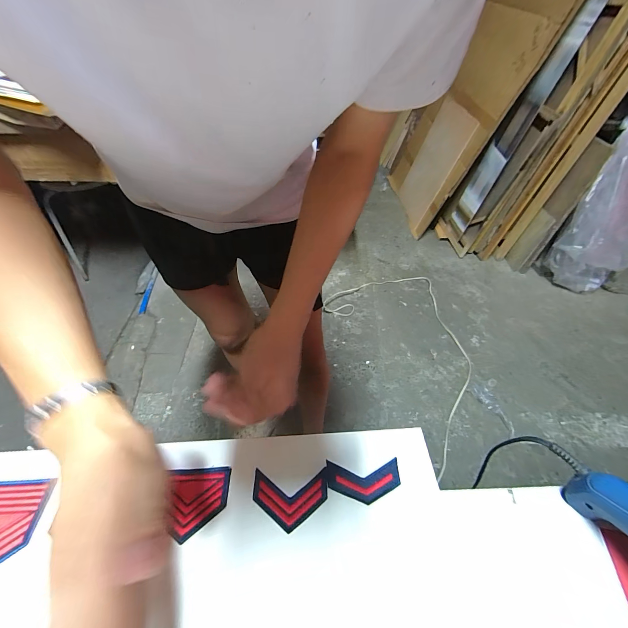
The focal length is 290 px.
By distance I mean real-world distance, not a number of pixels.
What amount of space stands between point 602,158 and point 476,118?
0.536 metres

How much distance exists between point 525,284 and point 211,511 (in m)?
1.719

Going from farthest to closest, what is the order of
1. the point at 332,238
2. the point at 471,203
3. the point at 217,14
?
1. the point at 471,203
2. the point at 332,238
3. the point at 217,14

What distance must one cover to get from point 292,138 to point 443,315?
127.7 cm

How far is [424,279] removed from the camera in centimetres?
151.0

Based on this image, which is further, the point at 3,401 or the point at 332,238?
the point at 3,401

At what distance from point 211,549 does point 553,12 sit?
1.829 m

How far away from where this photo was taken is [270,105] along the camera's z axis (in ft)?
0.712

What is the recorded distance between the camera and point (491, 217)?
1.437m

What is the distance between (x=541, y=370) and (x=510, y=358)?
4.56 inches

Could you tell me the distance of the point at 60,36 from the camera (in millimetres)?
161

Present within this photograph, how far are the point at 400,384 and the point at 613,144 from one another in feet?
4.025

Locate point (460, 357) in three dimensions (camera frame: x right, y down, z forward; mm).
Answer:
(586, 174, 1181)

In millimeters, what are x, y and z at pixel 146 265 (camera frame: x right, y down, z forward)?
(-853, -247, 1503)

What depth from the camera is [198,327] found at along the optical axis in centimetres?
130.7

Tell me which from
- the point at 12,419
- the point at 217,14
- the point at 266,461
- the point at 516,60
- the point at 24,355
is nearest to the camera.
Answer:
the point at 217,14

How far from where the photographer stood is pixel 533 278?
4.881ft

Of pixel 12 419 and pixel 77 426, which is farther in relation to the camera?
pixel 12 419

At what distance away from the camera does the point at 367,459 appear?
0.273 m

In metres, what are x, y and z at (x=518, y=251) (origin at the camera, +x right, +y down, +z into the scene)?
(1.039, -0.320, 1.499)

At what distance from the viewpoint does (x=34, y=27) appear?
15.5cm

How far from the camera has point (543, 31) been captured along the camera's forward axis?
1.156m

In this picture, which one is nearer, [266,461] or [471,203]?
[266,461]
